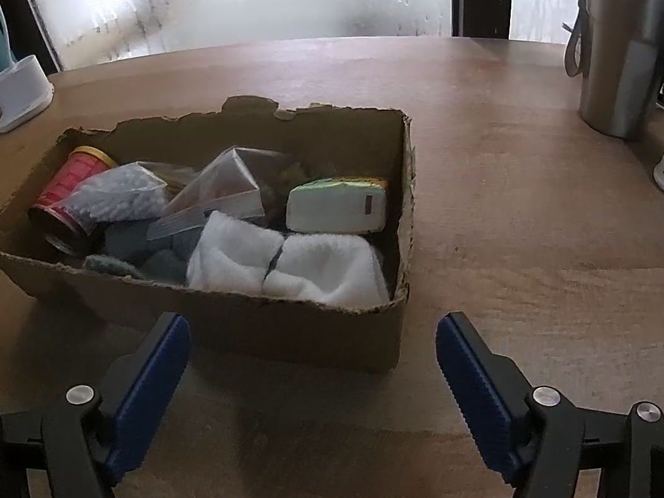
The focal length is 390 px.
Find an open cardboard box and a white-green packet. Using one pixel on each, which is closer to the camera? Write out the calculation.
Open cardboard box: pixel (318, 328), depth ≈ 14.6 cm
White-green packet: pixel (337, 204), depth ≈ 18.2 cm
Comparison: 14.6 < 18.2
Closer: open cardboard box
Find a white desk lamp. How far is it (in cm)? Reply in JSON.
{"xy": [20, 93], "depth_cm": 46.2}
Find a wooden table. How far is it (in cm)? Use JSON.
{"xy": [540, 240], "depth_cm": 21.6}
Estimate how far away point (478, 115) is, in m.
0.31
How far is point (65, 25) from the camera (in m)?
0.58
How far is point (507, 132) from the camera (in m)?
0.29
